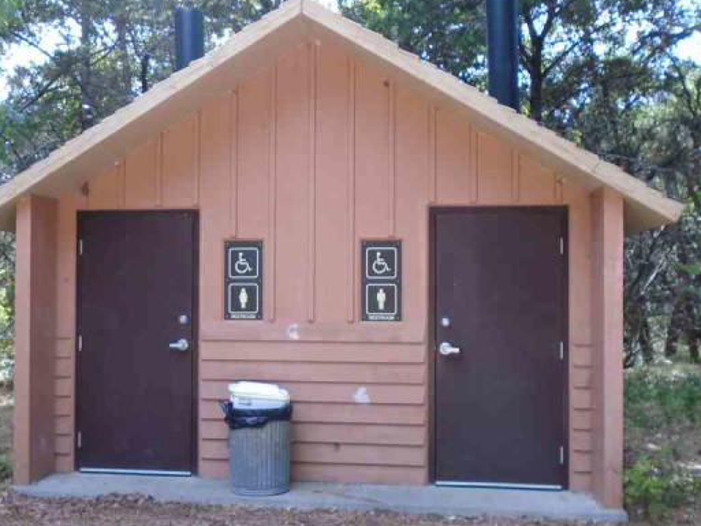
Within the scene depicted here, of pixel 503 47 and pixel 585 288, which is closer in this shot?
pixel 585 288

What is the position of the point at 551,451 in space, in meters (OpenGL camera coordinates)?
(1.58, -1.49, -6.44)

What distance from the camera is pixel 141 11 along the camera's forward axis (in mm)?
12997

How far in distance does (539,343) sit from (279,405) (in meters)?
2.11

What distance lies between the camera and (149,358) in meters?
6.73

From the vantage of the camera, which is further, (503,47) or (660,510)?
(503,47)

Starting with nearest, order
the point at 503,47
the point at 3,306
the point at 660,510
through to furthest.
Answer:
the point at 660,510
the point at 503,47
the point at 3,306

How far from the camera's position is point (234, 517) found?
18.8 feet

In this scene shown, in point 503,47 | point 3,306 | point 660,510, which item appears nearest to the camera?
point 660,510

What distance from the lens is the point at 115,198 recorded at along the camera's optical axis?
6.78 metres

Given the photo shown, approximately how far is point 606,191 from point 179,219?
11.1 ft

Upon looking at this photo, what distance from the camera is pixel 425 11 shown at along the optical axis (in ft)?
38.2

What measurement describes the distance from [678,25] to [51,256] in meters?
9.82

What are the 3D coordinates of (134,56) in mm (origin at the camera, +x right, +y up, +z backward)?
(-3698, 3531, -13687)

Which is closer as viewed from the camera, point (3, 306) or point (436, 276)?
point (436, 276)

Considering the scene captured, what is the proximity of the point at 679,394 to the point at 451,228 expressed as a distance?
6.09 m

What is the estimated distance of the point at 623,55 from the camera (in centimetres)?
1274

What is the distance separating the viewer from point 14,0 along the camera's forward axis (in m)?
7.21

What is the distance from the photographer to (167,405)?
6705 mm

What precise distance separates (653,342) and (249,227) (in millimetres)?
11705

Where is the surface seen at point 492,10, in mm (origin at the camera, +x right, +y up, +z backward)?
(1346, 2407, -7843)

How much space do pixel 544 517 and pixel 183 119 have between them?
4227 millimetres

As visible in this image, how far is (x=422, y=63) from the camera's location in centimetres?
578
